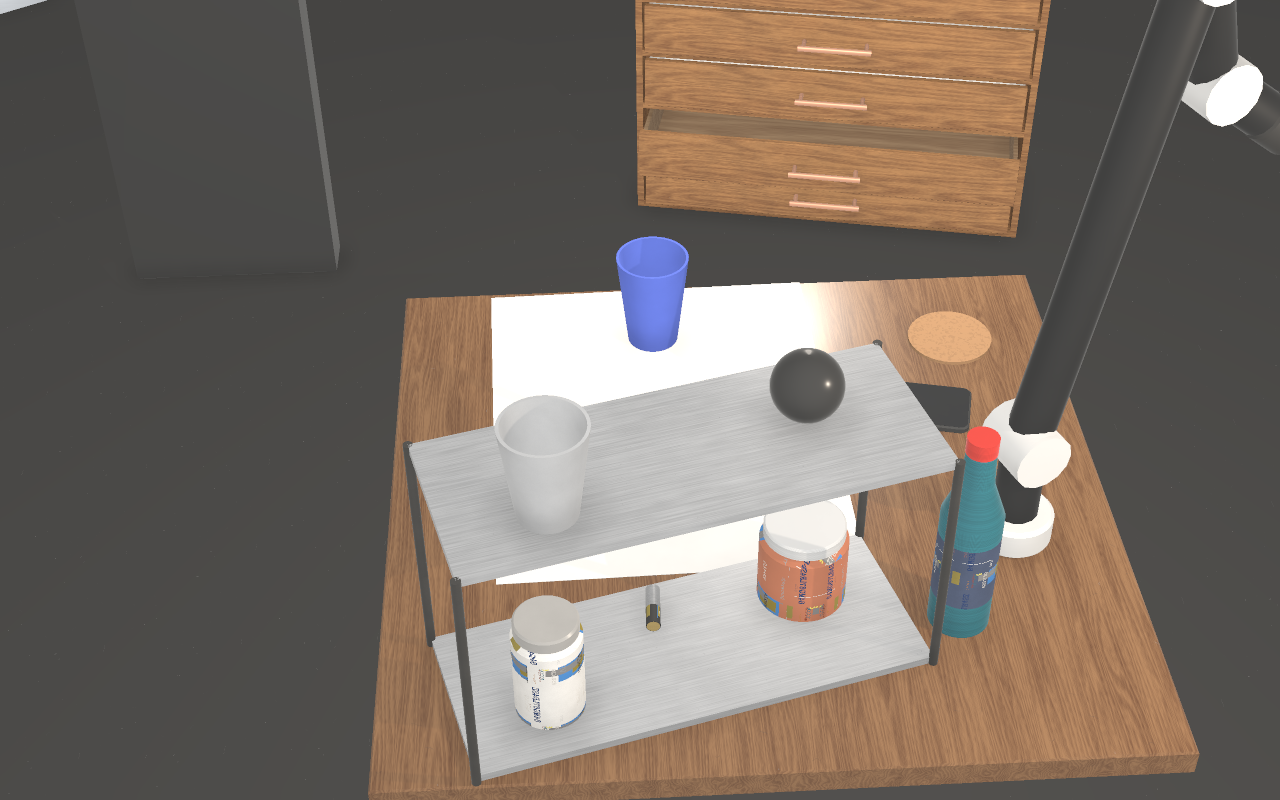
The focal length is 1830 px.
[request] I need to know: is the cup at 652,290 over 1 m from the camera? Write 1 for yes and 0 for no.
[reply] 1
[request] Can you tell how far the jar at 803,561 is from the camera?
[reply] 1.72 m.
[request] I need to know: is the spot at pixel 1052,167 nearer the camera than the spot at pixel 515,736 is? Write 1 for yes and 0 for no.
[reply] 0
[request] Now find how far the ball at 807,385 is from the spot at pixel 515,736.
[reply] 0.42 m.
